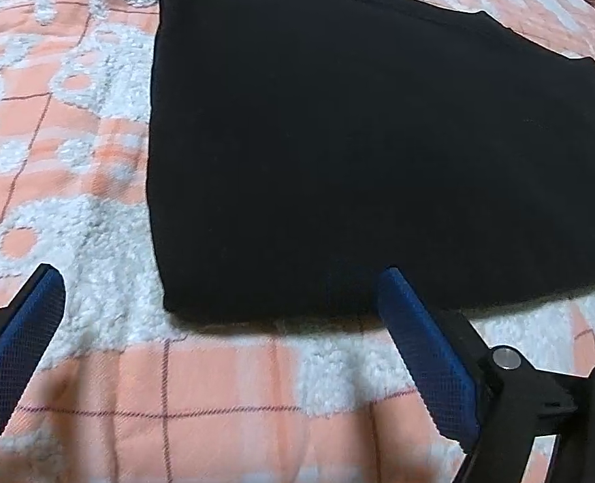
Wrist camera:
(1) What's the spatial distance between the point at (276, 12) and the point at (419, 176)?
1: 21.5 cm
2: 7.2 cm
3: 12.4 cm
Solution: 3: 12.4 cm
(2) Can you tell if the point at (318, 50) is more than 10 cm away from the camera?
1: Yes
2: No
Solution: 1: Yes
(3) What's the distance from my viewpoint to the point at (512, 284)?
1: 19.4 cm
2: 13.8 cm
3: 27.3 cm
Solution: 1: 19.4 cm
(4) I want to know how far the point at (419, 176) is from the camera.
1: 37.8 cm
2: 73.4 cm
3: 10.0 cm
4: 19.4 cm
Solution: 4: 19.4 cm
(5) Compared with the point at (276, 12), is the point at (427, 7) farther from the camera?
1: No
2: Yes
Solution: 2: Yes
